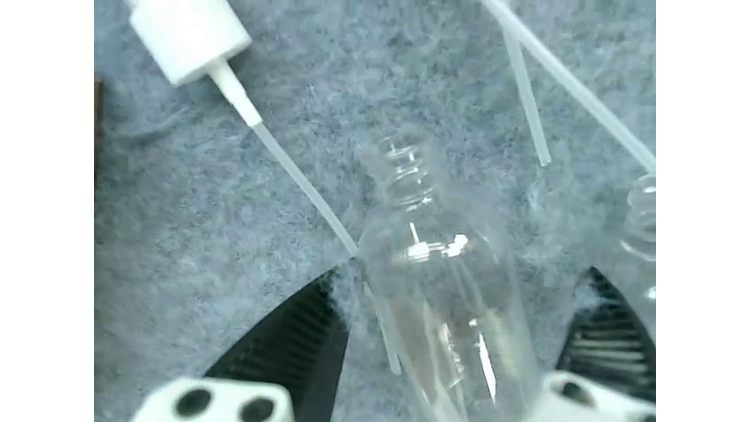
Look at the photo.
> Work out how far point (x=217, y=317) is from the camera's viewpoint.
15.6 centimeters.
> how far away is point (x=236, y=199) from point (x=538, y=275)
10.5 centimeters.
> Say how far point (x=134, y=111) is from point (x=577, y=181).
13.4 centimeters.
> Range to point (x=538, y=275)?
13.8 centimeters.
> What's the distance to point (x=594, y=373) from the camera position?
7.5 centimeters.
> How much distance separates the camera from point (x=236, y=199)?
13.1 centimeters.
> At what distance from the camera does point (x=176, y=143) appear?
12.2 centimeters.
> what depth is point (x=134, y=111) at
11.8 centimeters.
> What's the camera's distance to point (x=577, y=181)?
12.1 centimeters.
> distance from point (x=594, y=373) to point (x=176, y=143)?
12.3 centimeters.
